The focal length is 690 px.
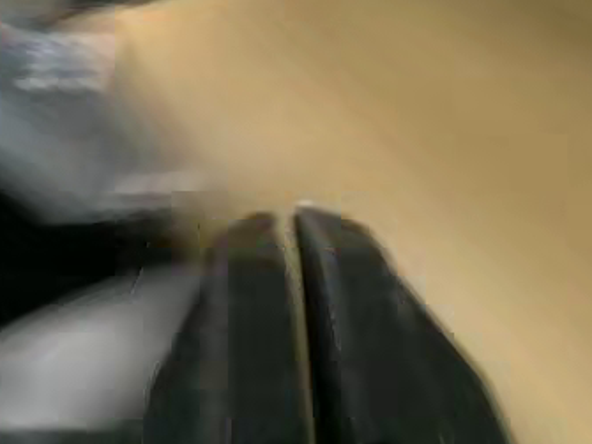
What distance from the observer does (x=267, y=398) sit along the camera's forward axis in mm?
64

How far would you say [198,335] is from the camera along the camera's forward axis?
0.070 meters

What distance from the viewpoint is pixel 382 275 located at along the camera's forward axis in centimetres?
7.8

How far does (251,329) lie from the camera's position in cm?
6.9

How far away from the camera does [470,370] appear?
7.0 centimetres

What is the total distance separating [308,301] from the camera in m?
0.078

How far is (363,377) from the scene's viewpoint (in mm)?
67

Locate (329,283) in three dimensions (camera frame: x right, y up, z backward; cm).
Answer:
(0.3, -0.6, -7.5)

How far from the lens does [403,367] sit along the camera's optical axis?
68 mm

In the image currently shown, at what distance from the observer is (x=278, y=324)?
7.1 cm
